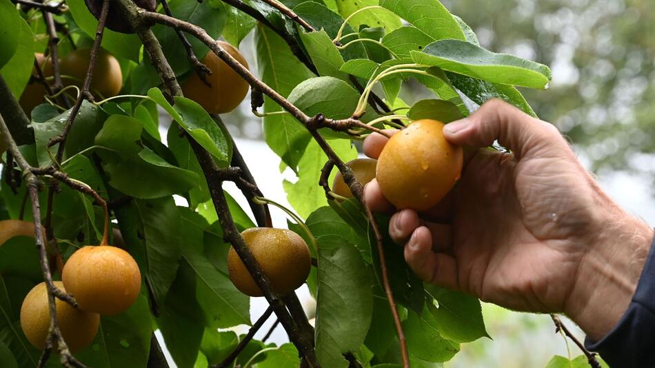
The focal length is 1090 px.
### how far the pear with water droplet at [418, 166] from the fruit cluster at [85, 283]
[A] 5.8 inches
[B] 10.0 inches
[B]

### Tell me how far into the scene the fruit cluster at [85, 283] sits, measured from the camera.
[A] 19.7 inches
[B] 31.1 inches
[B]

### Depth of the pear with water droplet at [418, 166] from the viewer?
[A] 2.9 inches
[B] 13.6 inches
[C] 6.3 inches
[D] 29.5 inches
[D]

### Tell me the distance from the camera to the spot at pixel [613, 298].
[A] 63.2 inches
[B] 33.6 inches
[B]

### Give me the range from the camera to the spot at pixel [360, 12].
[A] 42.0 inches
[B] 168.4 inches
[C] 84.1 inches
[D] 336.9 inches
[A]

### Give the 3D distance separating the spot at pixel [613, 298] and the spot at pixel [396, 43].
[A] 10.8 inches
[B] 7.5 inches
[A]

